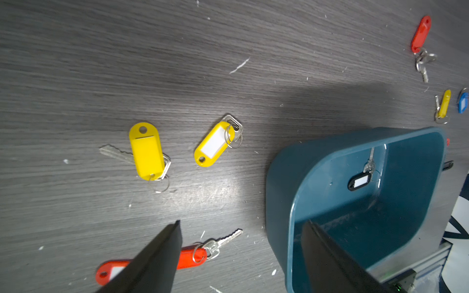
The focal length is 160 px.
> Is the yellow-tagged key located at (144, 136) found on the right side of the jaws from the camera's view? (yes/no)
no
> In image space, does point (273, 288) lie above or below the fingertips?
below
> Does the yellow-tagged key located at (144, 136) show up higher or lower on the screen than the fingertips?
higher
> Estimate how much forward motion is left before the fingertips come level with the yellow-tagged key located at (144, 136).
6cm
